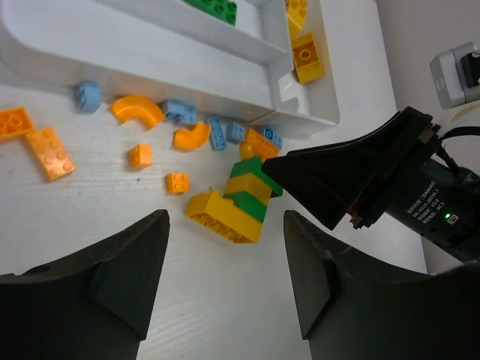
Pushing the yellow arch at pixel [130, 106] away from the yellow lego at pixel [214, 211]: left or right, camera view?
left
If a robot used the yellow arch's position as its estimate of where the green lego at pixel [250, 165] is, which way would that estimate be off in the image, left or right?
left
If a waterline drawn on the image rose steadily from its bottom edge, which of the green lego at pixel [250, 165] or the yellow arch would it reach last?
the yellow arch
